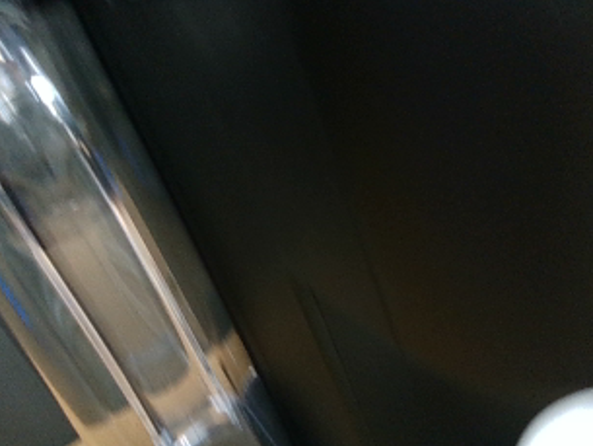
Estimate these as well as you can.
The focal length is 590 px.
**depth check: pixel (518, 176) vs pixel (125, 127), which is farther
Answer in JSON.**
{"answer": "pixel (125, 127)"}

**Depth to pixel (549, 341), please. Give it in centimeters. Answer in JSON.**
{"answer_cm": 9.6}

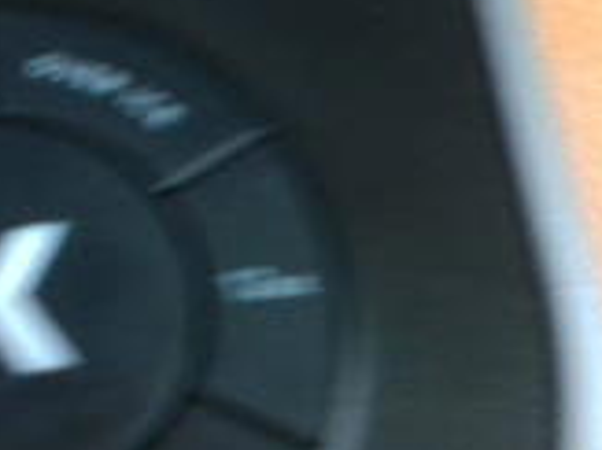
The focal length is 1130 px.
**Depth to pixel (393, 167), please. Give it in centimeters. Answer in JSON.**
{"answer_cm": 11.5}

